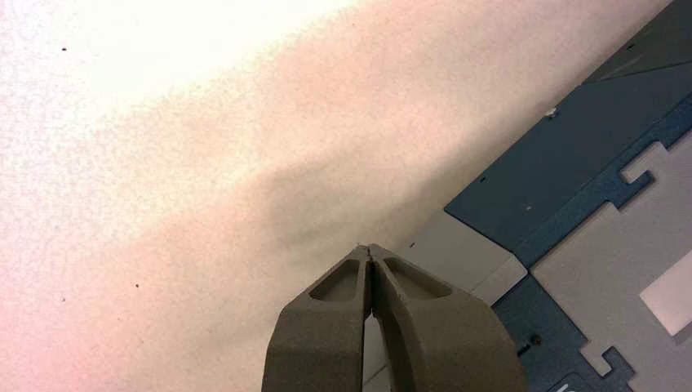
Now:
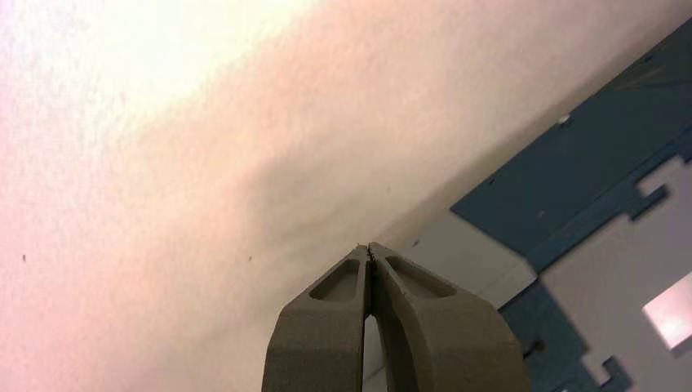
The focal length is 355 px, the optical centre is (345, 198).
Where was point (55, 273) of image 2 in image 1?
[158, 300]
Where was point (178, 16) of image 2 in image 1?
[324, 78]
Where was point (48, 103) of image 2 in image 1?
[187, 141]
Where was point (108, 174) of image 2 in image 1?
[229, 214]
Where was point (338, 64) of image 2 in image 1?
[462, 141]
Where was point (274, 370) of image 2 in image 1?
on the gripper
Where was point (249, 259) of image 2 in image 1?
hidden
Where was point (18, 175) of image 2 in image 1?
[144, 204]
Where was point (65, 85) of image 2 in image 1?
[206, 127]
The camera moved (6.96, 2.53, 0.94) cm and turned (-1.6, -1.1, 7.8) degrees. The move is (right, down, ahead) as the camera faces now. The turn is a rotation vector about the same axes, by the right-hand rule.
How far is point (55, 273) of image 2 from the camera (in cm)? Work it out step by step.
Same point in image 1: (158, 300)
Lens distortion: small
Corrected for the turn = (158, 300) rotated by (1.6, 1.1, -7.8) degrees = (183, 312)
Disparity in x = 183 - 55 = 128 px
Pixels from centre = 183 - 345 = -162 px
Depth = (focal length × move right - pixels from centre × move ahead) / disparity = (355 × 6.96 - (-162) × 0.94) / 128 = (2470.8 - (-152.28)) / 128 = 2623.08 / 128 = 20.5 cm
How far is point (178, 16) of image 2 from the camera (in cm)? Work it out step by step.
Same point in image 1: (324, 78)
Lens distortion: small
Corrected for the turn = (324, 78) rotated by (1.6, 1.1, -7.8) degrees = (314, 71)
Disparity in x = 314 - 178 = 136 px
Pixels from centre = 314 - 345 = -31 px
Depth = (focal length × move right - pixels from centre × move ahead) / disparity = (355 × 6.96 - (-31) × 0.94) / 136 = (2470.8 - (-29.14)) / 136 = 2499.94 / 136 = 18.4 cm
